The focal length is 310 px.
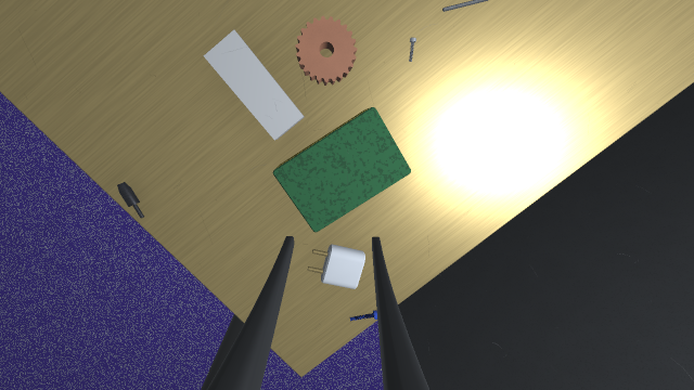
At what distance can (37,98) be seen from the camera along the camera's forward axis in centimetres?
26.0

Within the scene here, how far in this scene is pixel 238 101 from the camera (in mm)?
276

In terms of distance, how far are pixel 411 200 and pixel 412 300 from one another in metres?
0.665

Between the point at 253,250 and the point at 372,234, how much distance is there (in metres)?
0.121

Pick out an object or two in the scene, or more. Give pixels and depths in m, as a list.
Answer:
- plug [341,265]: 0.299 m
- bolt [365,316]: 0.329 m
- gear [326,40]: 0.250 m
- block [254,85]: 0.255 m
- sponge [343,169]: 0.260 m

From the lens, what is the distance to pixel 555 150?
12.38 inches

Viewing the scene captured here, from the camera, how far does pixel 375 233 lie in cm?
31.6

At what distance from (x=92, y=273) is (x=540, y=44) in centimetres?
144.5

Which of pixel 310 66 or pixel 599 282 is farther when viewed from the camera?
pixel 599 282

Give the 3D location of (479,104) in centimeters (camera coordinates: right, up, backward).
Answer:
(12.8, 8.8, -29.7)

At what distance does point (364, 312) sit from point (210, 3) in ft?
1.073

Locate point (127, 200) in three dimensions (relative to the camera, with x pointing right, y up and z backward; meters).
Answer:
(-0.197, -0.005, -0.276)

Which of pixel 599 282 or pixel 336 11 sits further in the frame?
pixel 599 282

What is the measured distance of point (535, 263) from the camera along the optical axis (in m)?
0.713

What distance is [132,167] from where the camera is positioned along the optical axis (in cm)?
27.9

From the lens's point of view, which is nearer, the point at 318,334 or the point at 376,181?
the point at 376,181

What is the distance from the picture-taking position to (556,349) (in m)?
0.537

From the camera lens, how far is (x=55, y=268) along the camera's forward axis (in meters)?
1.098
